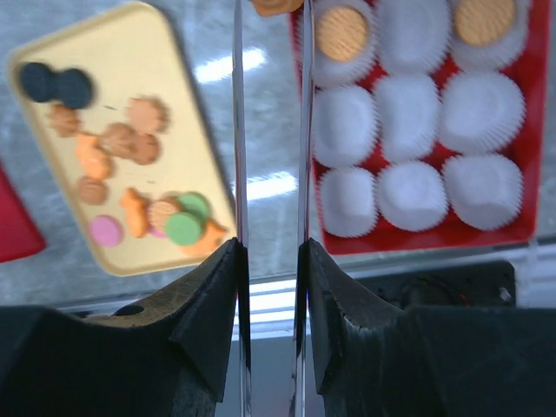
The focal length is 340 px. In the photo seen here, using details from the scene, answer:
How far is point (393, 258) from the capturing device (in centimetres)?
41.3

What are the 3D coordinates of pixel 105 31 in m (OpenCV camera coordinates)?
(-0.199, -0.194, 0.376)

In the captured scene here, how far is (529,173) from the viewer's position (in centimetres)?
31.2

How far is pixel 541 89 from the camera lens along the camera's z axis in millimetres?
276

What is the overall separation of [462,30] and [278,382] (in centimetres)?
50.5

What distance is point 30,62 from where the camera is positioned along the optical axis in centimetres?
39.4

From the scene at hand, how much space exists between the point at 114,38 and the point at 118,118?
0.289 feet

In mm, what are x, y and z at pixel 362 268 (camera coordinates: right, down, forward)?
(97, 78, 426)

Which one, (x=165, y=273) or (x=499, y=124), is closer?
(x=499, y=124)

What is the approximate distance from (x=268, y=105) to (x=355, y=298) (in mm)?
323

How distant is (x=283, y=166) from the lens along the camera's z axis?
39.8 centimetres

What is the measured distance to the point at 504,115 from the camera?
0.33 m

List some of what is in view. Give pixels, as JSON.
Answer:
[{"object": "orange-brown cookie", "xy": [278, 4]}]

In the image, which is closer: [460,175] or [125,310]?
[125,310]

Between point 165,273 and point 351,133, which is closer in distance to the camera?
point 351,133

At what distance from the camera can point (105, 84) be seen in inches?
15.66

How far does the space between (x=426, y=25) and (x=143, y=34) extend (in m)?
0.29

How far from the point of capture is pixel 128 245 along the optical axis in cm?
47.5
